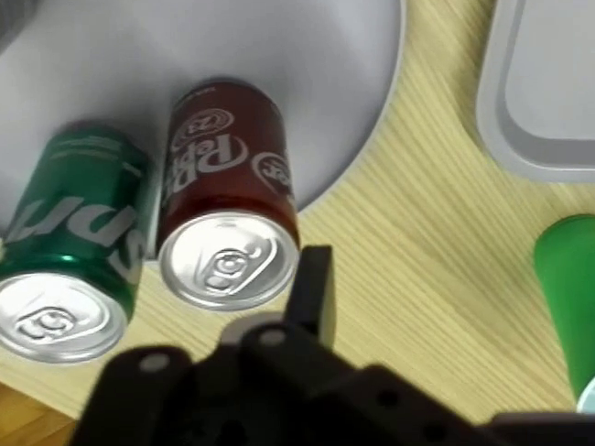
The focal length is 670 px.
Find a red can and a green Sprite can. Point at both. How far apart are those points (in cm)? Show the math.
Red can: at (230, 243), depth ≈ 25.2 cm
Green Sprite can: at (59, 288), depth ≈ 25.3 cm
Offset in the image plane ≈ 6.7 cm
Depth offset = 25.3 - 25.2 = 0.1 cm
Distance = √(offset in the image plane² + depth offset²) = √(6.7² + 0.1²) = 6.7 cm
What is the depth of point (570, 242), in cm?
40.4
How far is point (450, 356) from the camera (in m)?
0.474
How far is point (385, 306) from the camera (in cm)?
43.7
